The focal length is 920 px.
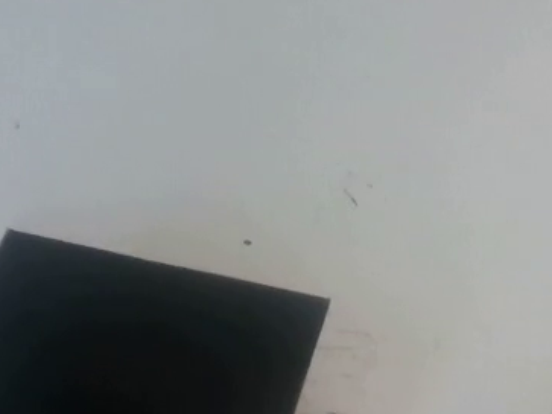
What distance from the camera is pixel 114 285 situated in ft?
1.421

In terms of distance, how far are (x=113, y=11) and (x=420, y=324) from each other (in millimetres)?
328

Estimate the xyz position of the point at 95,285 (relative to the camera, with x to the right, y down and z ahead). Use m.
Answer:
(-0.085, 0.037, 0.435)

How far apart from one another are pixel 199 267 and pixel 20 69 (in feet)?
0.720

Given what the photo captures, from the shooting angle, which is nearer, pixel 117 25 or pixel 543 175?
pixel 543 175

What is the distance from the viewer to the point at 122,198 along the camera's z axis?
52.6 centimetres

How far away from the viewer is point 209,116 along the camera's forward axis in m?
0.555

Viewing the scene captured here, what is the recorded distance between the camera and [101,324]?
0.421 m

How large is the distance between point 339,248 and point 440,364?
0.276ft

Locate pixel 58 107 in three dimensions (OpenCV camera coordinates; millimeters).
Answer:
(-137, -63, 584)

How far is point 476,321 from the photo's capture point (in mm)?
434

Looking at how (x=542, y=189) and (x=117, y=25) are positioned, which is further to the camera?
(x=117, y=25)

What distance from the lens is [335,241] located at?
0.479m

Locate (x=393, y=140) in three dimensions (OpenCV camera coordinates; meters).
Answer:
(0.066, -0.037, 0.516)

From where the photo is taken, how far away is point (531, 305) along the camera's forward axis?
0.435m

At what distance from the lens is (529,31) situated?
0.552m

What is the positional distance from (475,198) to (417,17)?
0.150m

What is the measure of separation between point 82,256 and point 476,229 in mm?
197

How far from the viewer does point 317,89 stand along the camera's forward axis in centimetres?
55.3

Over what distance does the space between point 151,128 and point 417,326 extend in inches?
8.38
